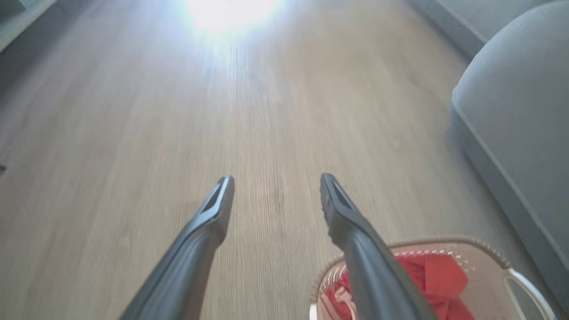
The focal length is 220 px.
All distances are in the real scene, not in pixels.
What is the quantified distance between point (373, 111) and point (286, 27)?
0.60 metres

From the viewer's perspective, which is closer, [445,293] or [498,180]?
[445,293]

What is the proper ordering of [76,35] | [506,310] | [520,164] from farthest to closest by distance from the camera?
1. [76,35]
2. [520,164]
3. [506,310]

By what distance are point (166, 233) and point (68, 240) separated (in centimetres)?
25.9

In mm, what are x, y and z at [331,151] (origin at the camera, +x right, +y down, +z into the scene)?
(136, -2, 609)

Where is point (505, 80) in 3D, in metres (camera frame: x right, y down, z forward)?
(0.409, -0.131, 0.380)

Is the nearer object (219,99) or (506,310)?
(506,310)

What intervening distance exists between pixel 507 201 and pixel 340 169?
13.24 inches

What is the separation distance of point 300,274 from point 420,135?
0.50 meters

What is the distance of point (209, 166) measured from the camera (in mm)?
612

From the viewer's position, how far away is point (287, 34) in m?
0.96

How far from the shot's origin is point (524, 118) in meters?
0.35

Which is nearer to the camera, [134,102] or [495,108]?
[495,108]

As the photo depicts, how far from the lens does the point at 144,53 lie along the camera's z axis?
0.95 m

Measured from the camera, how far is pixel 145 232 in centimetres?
51.9

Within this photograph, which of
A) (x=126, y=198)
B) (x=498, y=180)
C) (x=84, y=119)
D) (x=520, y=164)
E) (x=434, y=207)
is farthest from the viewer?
(x=84, y=119)

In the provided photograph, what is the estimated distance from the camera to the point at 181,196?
564 mm

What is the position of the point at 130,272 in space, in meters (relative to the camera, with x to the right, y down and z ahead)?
(-0.337, 0.268, 0.469)

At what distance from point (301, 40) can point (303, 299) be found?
918 mm

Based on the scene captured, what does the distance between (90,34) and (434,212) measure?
168.6cm

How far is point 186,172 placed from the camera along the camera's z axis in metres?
0.60

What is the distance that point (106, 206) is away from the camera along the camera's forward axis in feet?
1.85

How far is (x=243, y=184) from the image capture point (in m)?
0.57
